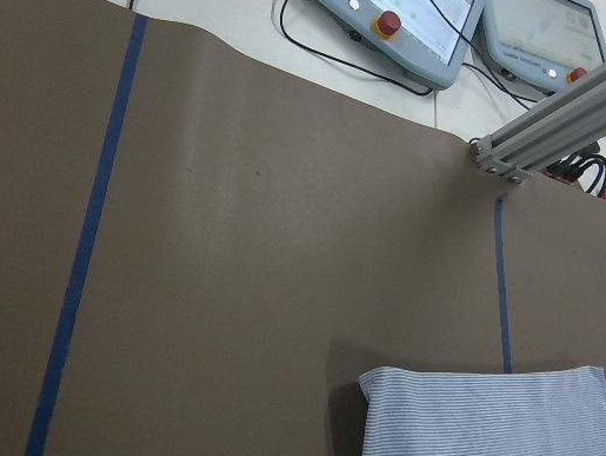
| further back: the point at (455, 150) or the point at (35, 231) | The point at (455, 150). |
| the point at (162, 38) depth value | 18.5 inches. |
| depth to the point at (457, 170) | 23.2 inches. |
